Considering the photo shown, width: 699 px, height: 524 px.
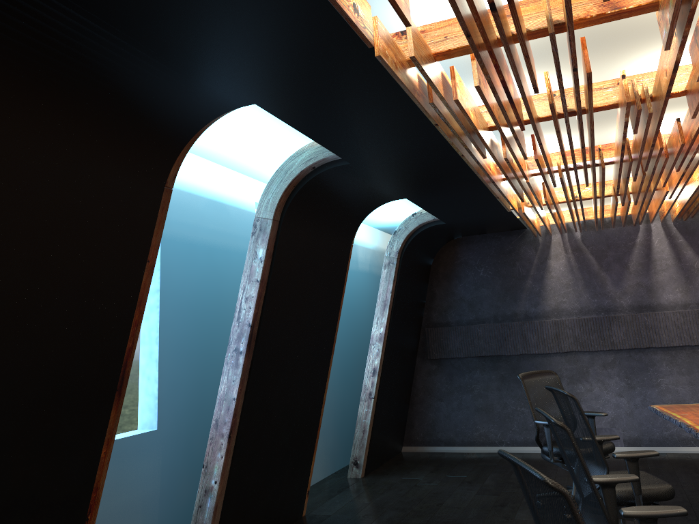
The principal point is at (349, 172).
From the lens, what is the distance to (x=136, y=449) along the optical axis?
4.69 m

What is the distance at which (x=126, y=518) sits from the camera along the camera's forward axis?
449cm

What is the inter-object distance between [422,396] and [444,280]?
173 cm

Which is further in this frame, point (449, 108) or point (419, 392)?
point (419, 392)

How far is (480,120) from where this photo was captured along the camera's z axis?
13.3 ft

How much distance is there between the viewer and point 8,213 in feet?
8.90

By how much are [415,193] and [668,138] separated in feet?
7.75

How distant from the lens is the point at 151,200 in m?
3.54

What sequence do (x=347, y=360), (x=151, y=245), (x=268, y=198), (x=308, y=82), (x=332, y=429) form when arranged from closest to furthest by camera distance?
(x=308, y=82) < (x=151, y=245) < (x=268, y=198) < (x=332, y=429) < (x=347, y=360)

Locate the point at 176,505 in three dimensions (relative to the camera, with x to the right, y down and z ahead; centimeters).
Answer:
(-145, 278, 500)

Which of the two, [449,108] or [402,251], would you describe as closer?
[449,108]

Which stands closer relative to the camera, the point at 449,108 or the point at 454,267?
the point at 449,108

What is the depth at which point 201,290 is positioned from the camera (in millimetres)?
5790

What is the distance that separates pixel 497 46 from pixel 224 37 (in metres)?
1.35

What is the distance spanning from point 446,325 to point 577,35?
5.91m

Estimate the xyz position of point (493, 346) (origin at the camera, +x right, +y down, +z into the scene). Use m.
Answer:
(2.10, 2.53, 8.69)

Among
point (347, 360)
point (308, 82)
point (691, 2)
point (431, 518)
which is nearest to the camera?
point (691, 2)

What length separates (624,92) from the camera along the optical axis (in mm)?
3550

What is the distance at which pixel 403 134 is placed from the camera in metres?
4.21

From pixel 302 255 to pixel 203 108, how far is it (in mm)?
2227

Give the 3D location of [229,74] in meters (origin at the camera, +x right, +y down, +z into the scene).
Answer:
(-0.63, -0.51, 3.12)

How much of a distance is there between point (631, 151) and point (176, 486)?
4865 millimetres

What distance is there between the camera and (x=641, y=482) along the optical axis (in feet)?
13.7
